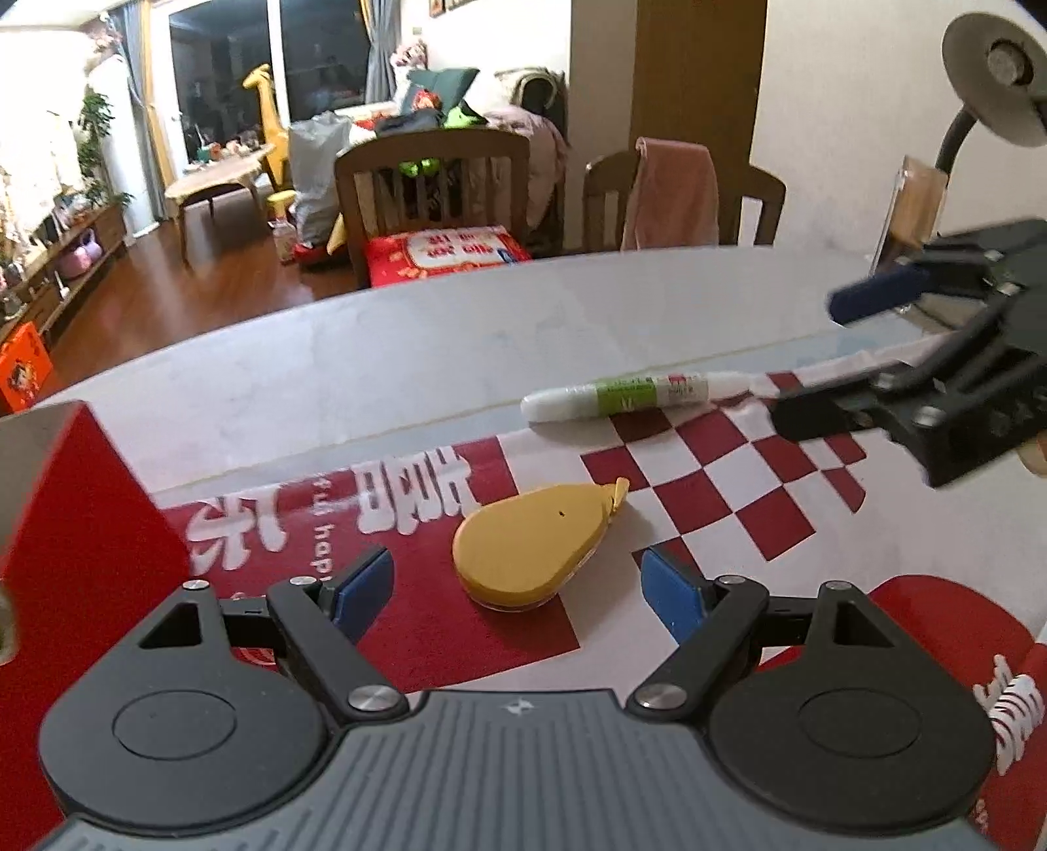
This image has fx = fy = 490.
<question>Is the pixel column number of the red-and-white cloth at (769, 509) higher than that of the image's centre column?</question>
<answer>yes</answer>
<question>If the camera rolled a half turn around its lens axis, which side of the image would the red-and-white cloth at (769, 509) be on, right or left?</question>
<answer>left</answer>
